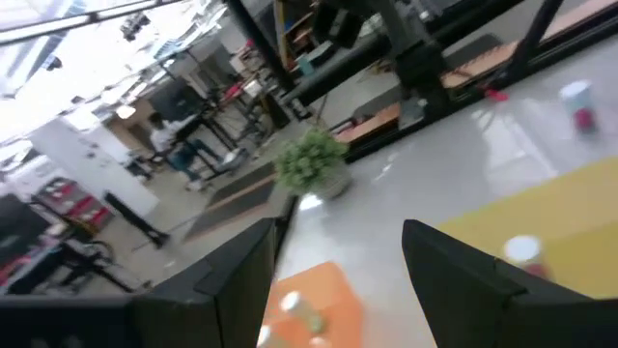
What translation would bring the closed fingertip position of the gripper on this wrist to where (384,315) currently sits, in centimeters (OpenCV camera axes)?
(7.9, 15.0, 27.2)

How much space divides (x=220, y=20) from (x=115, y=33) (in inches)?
60.16

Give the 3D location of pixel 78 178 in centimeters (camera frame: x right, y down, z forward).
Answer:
(-311.7, 1.5, 413.1)

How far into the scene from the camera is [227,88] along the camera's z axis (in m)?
4.742

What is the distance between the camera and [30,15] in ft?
10.373

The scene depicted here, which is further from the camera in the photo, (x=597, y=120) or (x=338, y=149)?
(x=338, y=149)

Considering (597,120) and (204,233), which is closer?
(597,120)

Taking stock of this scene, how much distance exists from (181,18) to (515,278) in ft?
18.423

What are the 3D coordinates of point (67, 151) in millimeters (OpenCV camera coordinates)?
(-3267, -346, 4123)

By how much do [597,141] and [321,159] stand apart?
1.293 ft

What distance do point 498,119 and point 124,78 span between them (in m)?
5.425

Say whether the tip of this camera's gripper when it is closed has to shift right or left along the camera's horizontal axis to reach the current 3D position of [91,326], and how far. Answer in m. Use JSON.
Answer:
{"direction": "left", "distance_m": 0.036}

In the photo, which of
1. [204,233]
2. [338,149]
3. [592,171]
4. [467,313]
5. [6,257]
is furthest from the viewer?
[204,233]

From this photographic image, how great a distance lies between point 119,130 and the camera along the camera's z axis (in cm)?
474.0

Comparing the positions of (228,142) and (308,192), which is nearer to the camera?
(308,192)

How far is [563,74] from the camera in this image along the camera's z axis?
0.484 m

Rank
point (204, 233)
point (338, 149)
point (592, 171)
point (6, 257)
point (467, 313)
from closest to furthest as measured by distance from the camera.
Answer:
point (467, 313) → point (592, 171) → point (338, 149) → point (6, 257) → point (204, 233)

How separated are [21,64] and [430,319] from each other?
549.1 cm

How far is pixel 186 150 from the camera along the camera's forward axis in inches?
175.02

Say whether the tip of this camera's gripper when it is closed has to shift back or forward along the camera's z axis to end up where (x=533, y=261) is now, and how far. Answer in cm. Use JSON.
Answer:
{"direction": "forward", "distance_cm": 15.4}

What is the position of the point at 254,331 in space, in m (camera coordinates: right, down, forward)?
(-0.015, 0.041, 0.083)

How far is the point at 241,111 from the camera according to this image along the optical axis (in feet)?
15.136

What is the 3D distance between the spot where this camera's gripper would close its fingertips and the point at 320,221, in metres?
0.510

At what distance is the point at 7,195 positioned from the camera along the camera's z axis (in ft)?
8.456

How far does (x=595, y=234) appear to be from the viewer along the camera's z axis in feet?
0.972

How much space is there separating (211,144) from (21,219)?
2.395 m

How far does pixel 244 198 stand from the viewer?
350.5 cm
